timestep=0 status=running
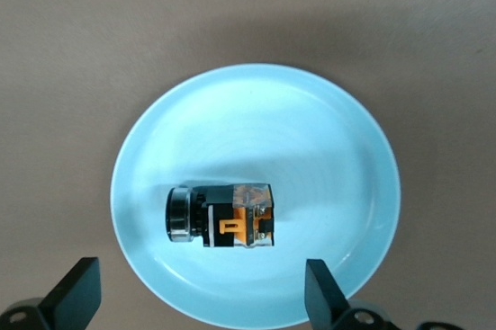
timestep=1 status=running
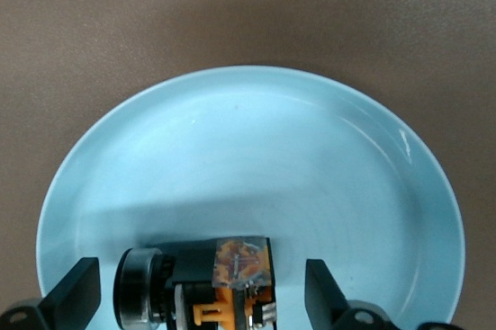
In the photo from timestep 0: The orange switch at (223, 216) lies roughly 4.9cm from the fingertips.
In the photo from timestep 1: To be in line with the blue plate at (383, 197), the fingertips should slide 7.9cm to the right.
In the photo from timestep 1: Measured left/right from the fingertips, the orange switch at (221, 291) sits 0.9cm to the right.
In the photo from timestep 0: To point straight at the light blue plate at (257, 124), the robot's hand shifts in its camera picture up.
